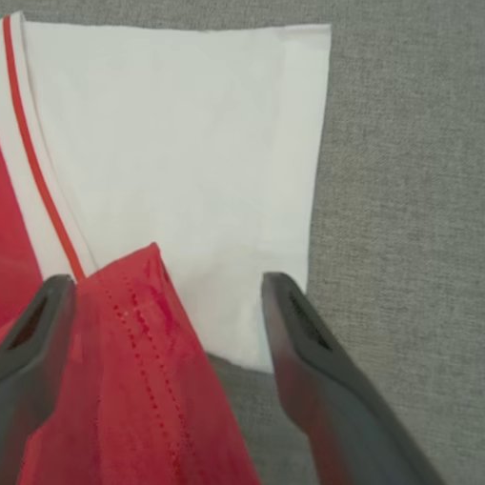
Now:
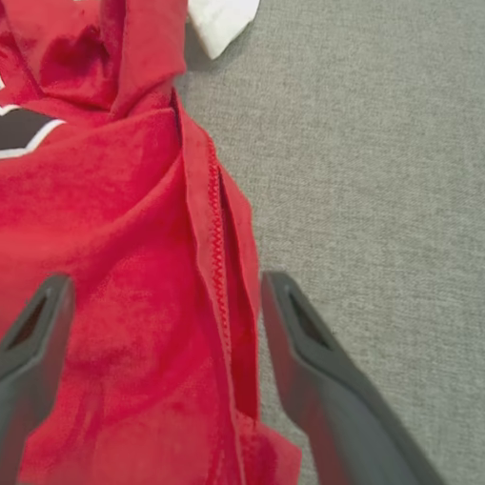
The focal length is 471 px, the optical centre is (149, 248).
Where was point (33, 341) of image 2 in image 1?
on the gripper
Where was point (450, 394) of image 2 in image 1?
out of view
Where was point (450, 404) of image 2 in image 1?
out of view
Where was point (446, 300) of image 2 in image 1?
out of view
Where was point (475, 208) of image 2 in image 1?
out of view
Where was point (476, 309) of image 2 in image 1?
out of view
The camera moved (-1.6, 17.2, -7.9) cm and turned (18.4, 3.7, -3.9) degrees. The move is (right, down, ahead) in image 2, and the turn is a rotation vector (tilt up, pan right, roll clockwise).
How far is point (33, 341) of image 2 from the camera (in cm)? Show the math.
In image 1: it moves with the camera, so can't triangulate
Estimated depth ≈ 8.6 cm
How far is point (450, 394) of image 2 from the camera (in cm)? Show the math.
In image 1: out of view, so can't triangulate
Estimated depth ≈ 14.4 cm
